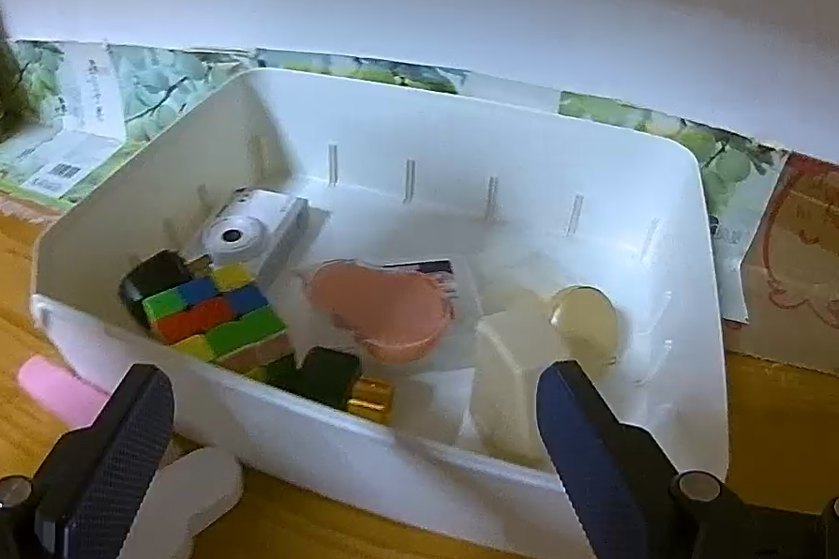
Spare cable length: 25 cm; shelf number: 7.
**How far do you reckon the thing near (382, 314) is from the white bin near (678, 211), in m? Digits only.**
0.186

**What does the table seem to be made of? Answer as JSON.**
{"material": "wood"}

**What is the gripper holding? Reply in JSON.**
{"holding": null}

**Check whether the thing near (382, 314) measures more than 0.1 m from side to side. (Y/N)**
N.

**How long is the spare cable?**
The spare cable is 25 cm long.

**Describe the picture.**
A gripper's two open jaws are in front of a white plastic bin on a wooden surface, with a white camera, a colourful puzzle cube, a pinkish-orange container and other small items inside.

